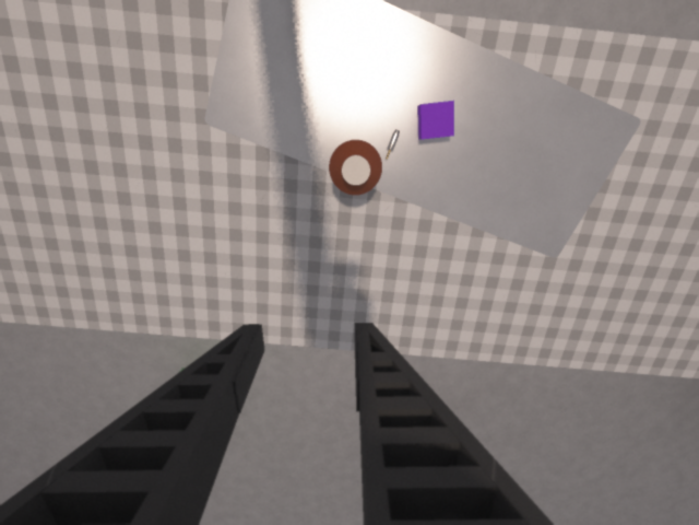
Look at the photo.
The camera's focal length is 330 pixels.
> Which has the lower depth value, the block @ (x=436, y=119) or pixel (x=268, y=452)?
The block @ (x=436, y=119), by the look of it.
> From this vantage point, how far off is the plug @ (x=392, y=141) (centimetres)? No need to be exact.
Looks like 46 cm.
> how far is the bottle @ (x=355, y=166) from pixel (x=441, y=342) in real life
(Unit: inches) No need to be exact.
roughly 15 in
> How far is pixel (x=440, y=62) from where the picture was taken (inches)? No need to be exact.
17 in from the camera.
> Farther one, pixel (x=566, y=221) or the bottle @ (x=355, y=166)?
Pixel (x=566, y=221) is the farther one.
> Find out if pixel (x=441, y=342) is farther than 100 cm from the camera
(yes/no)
No
